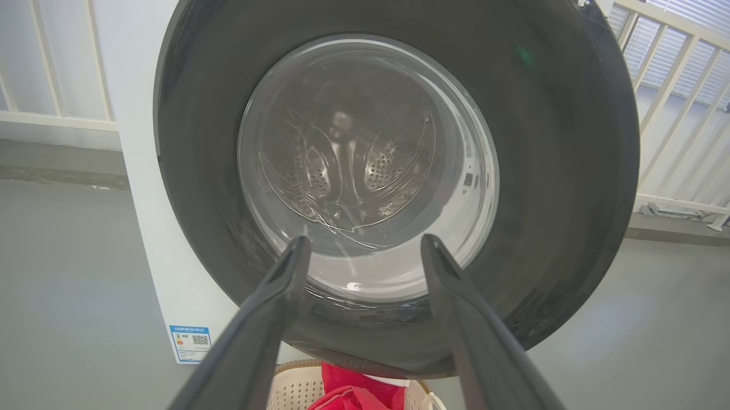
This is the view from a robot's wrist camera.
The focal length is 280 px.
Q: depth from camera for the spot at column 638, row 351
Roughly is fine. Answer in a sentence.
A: Seen from the camera, the spot at column 638, row 351 lies at a depth of 68 cm.
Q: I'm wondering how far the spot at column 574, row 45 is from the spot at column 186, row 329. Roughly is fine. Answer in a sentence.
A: Measured in 3D, the distance from the spot at column 186, row 329 to the spot at column 574, row 45 is 62 cm.
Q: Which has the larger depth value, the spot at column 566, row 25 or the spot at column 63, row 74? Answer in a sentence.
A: Of the two, the spot at column 566, row 25 and the spot at column 63, row 74, the farther is the spot at column 63, row 74.
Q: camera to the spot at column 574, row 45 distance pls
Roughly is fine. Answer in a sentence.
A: Judging by eye, the spot at column 574, row 45 is 17 cm from the camera.
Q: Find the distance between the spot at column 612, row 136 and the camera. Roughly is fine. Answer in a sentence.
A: The spot at column 612, row 136 is at a depth of 18 cm.
